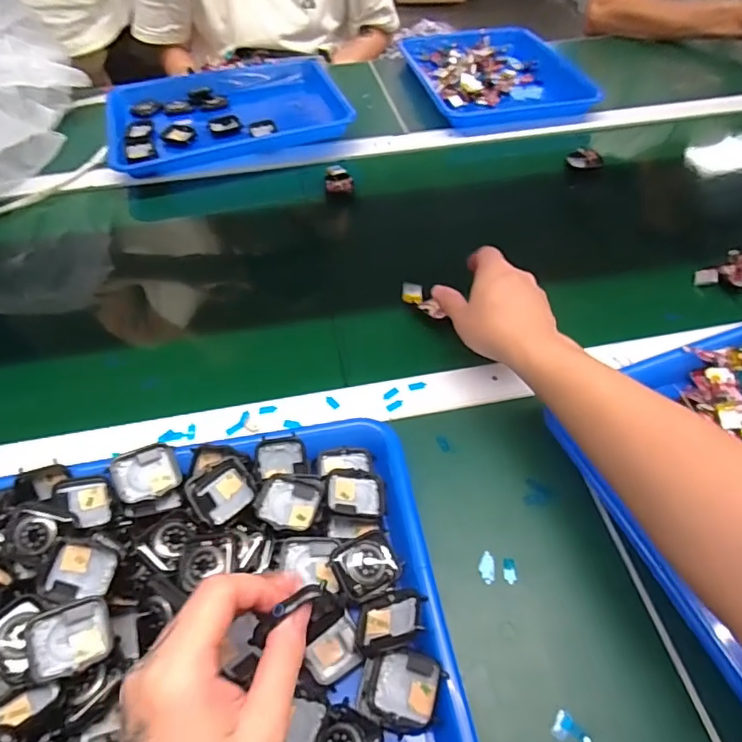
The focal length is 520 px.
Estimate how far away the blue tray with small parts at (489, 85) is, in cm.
86.6
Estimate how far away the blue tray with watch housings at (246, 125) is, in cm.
77.3
